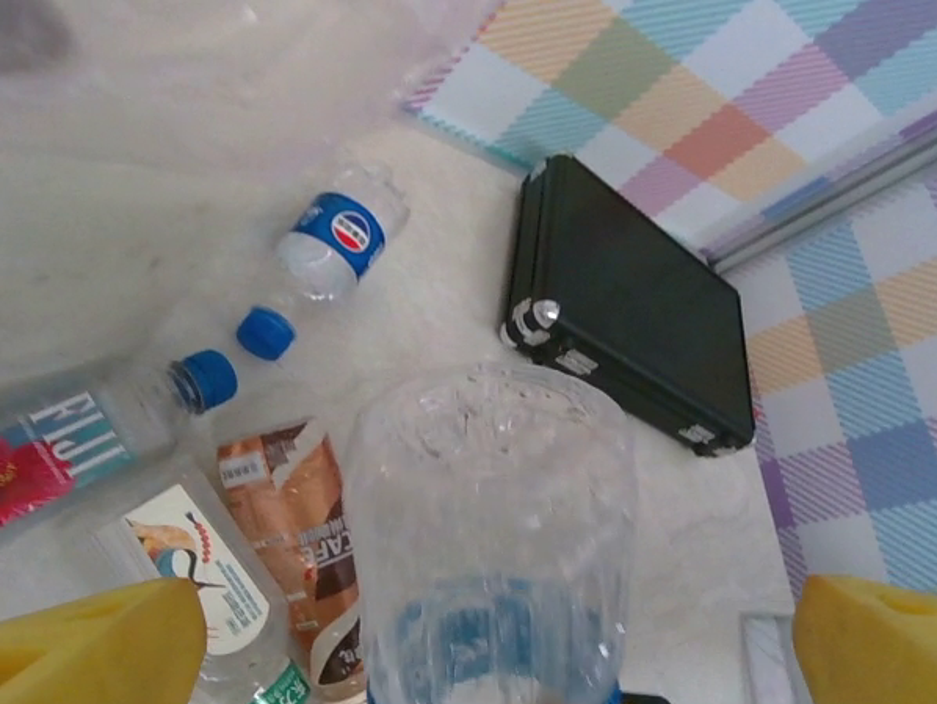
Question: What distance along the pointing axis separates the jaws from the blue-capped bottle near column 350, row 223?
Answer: 33.2 cm

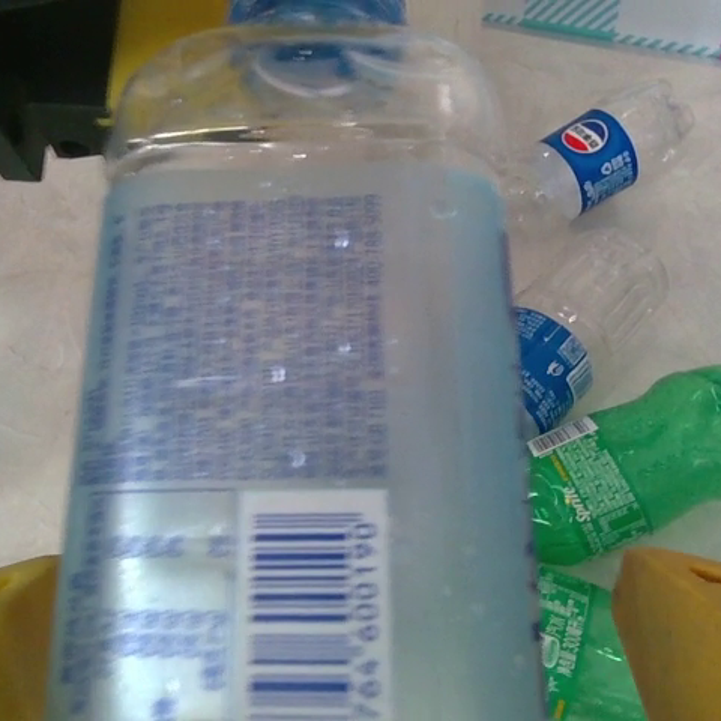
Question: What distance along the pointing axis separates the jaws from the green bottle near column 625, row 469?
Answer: 13.9 cm

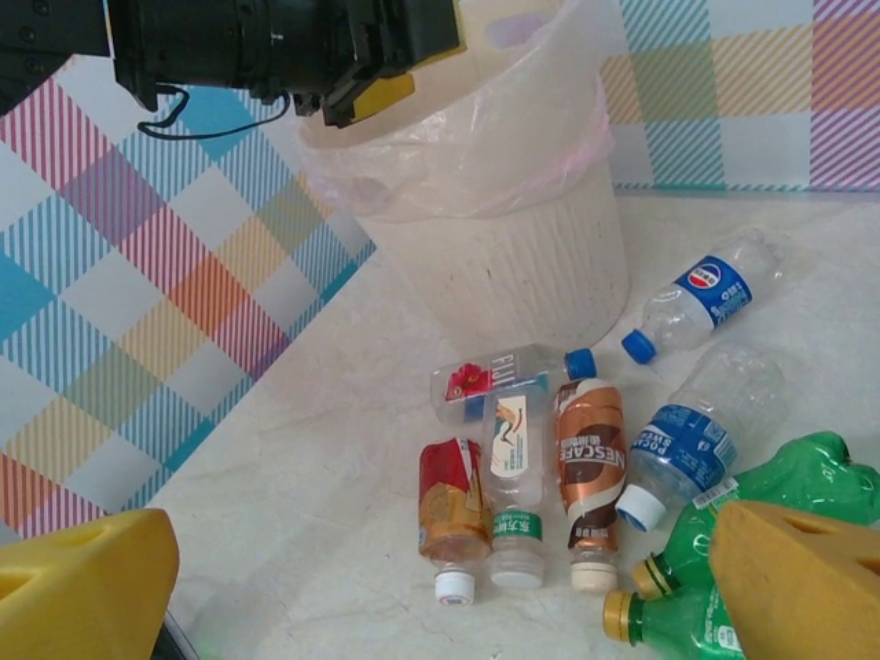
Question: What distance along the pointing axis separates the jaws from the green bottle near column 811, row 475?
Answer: 19.2 cm

